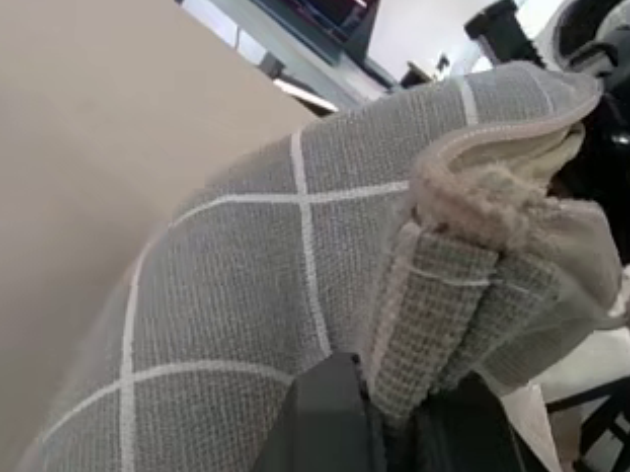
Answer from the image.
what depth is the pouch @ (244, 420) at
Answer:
4.6 inches
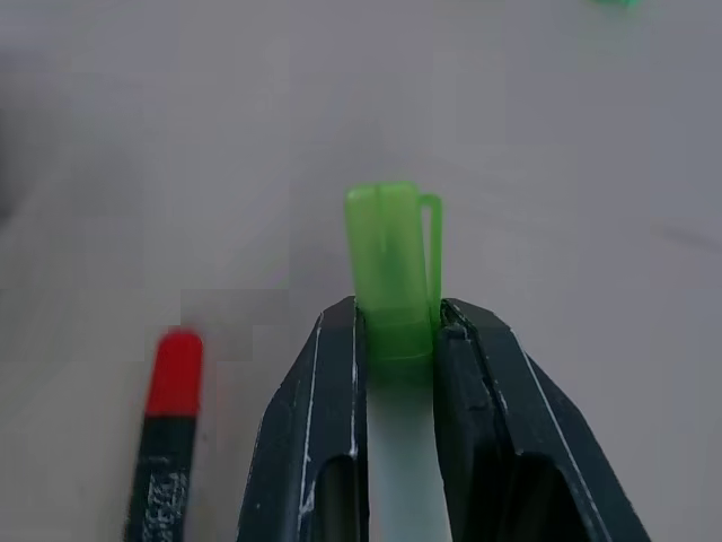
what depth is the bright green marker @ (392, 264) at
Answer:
3.2 inches
